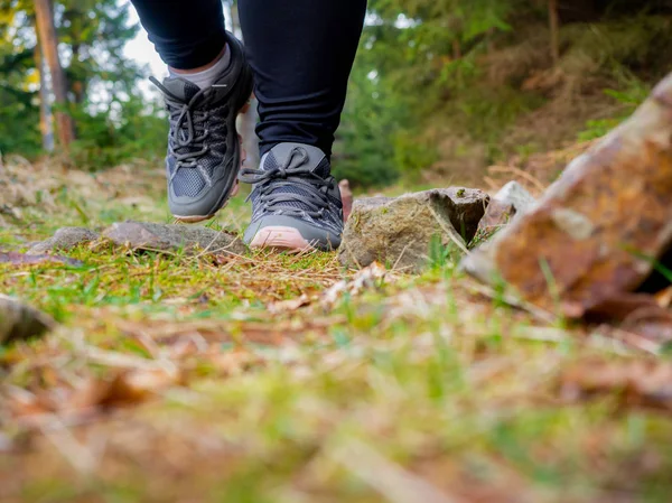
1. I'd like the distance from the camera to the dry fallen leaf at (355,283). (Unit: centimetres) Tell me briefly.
Depth: 79.1 cm.
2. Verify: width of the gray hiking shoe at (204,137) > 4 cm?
yes
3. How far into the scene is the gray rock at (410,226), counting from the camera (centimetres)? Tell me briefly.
Around 91.4 cm.
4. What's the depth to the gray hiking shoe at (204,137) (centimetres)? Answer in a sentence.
The depth is 114.7 cm.
